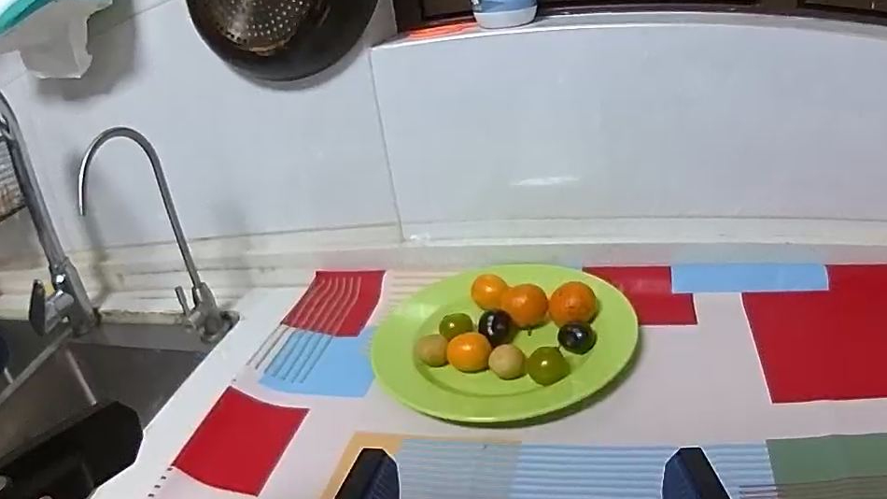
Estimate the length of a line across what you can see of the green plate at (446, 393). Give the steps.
Real size ~ 21.6 cm
Opposite edges: (373, 344), (636, 344)
Size in pixels = 636 - 373 = 263 px
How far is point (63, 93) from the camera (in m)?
0.541
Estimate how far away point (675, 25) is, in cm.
43.7
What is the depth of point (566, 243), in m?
0.550
